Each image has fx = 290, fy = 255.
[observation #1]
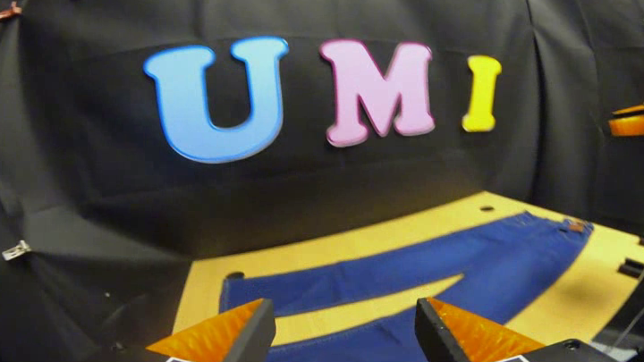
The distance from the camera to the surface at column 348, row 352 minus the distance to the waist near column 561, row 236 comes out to -18.3cm.
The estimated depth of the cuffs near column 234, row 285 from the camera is 68.0cm.
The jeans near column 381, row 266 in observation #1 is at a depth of 69.1cm.
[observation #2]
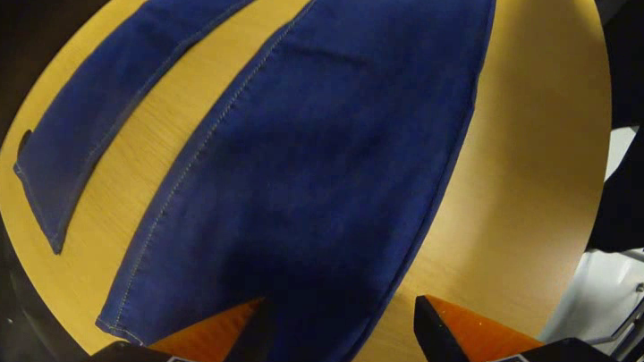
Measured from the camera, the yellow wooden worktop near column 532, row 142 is 16.9cm away.
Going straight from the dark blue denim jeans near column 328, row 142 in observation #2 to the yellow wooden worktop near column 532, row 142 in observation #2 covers 15.2cm.
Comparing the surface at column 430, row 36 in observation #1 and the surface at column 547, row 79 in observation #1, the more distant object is the surface at column 547, row 79 in observation #1.
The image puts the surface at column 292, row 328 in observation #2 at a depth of 15.7cm.
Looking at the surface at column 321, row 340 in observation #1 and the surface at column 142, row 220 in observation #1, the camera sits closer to the surface at column 321, row 340 in observation #1.
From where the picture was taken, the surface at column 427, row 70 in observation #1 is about 79.8cm away.
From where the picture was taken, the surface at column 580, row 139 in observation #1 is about 89.3cm away.
